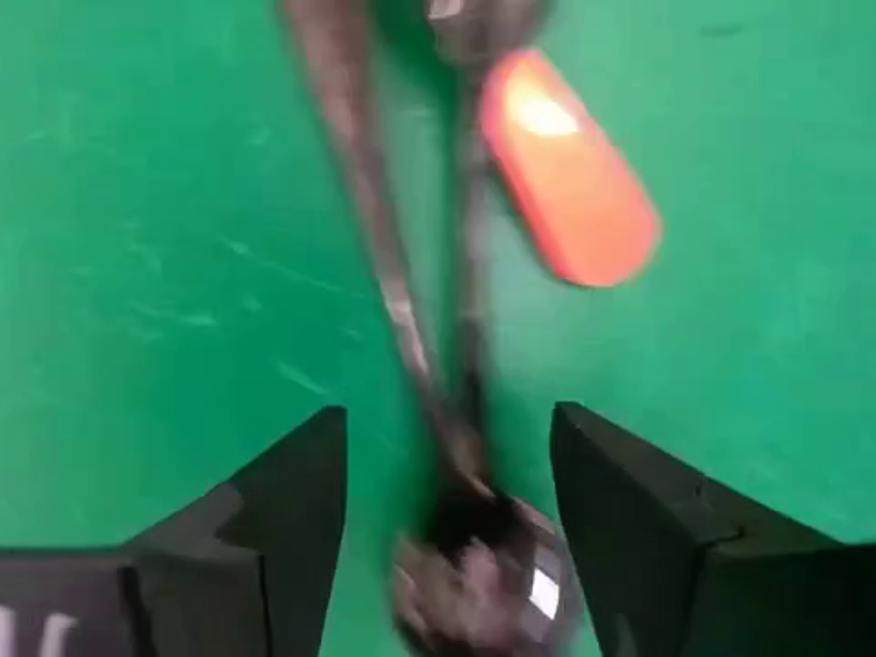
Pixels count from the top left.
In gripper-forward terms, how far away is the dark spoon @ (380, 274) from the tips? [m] 0.023 meters
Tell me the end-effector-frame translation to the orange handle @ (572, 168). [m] Right 0.025 meters, up 0.045 meters, forward 0.021 meters
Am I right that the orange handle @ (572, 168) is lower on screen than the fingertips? No
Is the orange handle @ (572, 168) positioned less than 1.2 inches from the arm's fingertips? No
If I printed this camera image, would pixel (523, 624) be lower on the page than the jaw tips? Yes
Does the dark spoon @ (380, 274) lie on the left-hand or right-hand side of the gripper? Left
